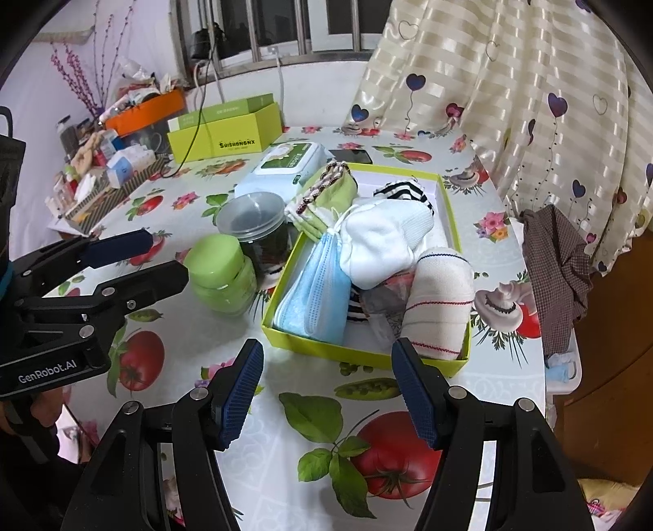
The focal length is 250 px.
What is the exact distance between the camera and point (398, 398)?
164 millimetres

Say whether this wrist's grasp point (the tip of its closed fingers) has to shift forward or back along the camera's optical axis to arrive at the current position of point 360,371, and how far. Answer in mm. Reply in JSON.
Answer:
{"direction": "forward", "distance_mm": 52}

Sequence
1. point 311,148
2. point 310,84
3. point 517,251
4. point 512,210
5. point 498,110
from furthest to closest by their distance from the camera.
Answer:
1. point 512,210
2. point 310,84
3. point 498,110
4. point 311,148
5. point 517,251

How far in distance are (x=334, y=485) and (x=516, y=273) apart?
10.33 inches

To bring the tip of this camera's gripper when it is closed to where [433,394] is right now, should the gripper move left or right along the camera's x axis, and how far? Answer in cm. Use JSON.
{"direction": "right", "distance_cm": 3.5}

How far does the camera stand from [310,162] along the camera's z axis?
0.294 m

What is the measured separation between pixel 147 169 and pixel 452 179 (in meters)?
0.709

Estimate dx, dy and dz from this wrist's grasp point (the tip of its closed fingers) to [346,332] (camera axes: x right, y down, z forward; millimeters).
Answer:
(16, 8, 71)

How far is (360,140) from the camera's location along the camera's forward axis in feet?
1.697

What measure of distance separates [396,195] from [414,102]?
397mm

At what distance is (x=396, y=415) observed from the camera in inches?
6.12

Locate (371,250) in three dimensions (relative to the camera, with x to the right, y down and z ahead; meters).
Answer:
(0.032, -0.019, 0.173)

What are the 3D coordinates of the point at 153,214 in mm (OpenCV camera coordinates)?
(-315, -116, 370)

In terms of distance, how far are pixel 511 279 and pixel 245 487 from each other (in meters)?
0.309

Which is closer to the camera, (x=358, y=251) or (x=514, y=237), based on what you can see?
(x=358, y=251)

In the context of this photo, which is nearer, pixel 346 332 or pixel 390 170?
pixel 346 332

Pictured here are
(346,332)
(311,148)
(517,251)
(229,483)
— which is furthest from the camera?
(311,148)

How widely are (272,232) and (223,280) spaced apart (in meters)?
0.064

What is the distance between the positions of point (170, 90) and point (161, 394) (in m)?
0.827

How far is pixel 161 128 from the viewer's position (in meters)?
0.565

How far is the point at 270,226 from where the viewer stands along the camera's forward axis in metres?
0.216

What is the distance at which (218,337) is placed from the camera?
207 millimetres

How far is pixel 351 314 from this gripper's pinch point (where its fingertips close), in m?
0.073

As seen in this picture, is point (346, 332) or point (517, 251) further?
point (517, 251)

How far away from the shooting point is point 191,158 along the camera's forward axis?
527mm

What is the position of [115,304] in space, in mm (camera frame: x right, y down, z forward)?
(-94, 12, 83)

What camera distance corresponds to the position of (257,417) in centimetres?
16.0
